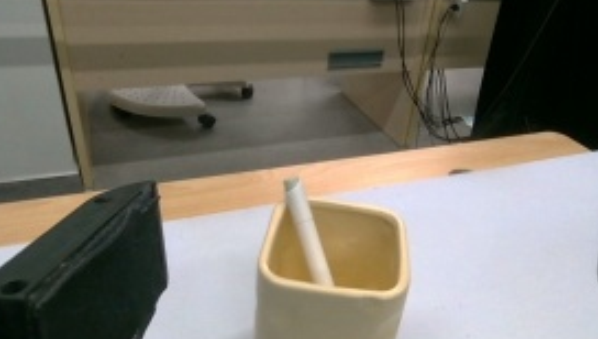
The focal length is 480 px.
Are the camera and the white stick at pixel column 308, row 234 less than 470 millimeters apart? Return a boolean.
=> True
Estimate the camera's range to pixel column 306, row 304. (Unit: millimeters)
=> 246 millimeters from the camera.
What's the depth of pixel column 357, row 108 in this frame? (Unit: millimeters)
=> I'd say 2172 millimeters.
